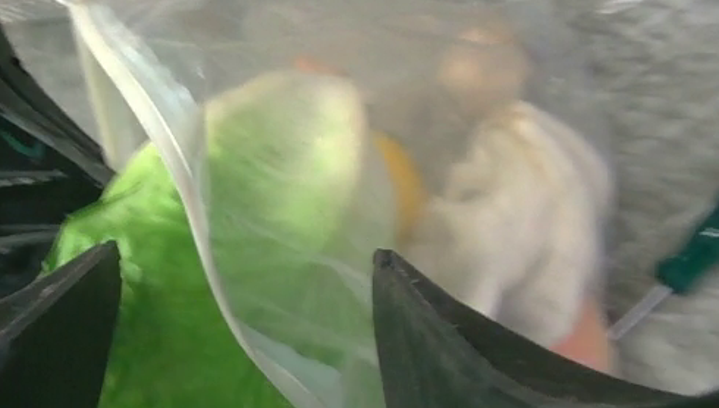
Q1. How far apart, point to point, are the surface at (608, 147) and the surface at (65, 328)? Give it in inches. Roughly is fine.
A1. Approx. 12 in.

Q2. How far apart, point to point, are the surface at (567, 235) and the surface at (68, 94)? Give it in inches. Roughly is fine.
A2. Approx. 15 in.

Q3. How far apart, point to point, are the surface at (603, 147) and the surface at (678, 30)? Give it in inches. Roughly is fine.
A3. Approx. 3 in.

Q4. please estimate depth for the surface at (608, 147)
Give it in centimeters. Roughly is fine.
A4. Approx. 35 cm.

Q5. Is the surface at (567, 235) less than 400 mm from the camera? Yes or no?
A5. Yes.

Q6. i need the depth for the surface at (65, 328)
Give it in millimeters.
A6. Approx. 104 mm.

